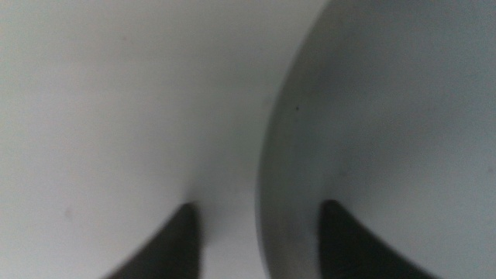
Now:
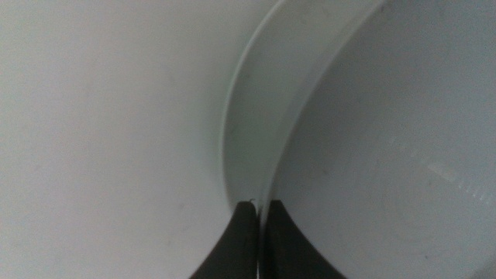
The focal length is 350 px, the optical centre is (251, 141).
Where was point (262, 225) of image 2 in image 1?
on the gripper
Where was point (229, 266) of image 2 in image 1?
on the gripper
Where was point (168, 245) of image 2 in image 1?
out of view
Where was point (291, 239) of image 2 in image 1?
on the gripper
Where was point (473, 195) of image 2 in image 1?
out of view
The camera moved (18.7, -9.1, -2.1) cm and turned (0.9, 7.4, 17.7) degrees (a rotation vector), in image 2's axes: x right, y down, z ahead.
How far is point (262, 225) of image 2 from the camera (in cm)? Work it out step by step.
In image 1: it moves with the camera, so can't triangulate
Estimated depth: about 11.3 cm
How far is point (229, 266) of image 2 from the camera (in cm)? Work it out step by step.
In image 1: it moves with the camera, so can't triangulate
Estimated depth: about 7.8 cm
